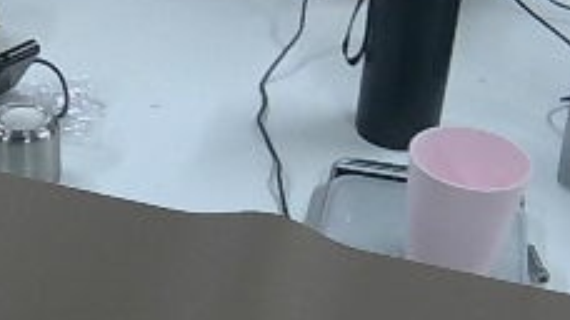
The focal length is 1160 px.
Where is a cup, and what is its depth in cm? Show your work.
Pixel: (466, 173)
Endpoints: (408, 186), (516, 210)
Size in the image = √((516 − 408)² + (210 − 186)²) = 111 px
Physical size ≈ 6.6 cm
Depth = focal length × physical size ÷ size in the image = 1160 × 6.6 ÷ 111 = 69.0 cm
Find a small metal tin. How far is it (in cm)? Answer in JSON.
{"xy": [23, 133], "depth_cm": 87.0}
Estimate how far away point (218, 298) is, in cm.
63.0
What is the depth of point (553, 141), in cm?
99.1
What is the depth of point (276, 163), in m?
0.943
